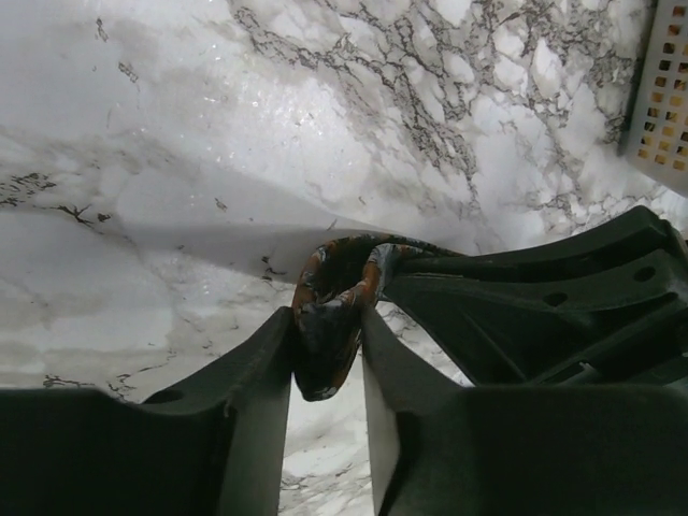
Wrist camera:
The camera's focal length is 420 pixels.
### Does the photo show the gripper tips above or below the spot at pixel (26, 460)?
The gripper tips appear above the spot at pixel (26, 460) in the photo.

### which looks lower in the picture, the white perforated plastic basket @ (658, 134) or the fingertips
The fingertips are lower in the picture.

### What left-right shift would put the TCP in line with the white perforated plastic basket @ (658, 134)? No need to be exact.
Looks like 230 mm right.

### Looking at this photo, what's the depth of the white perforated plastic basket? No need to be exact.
299 mm.

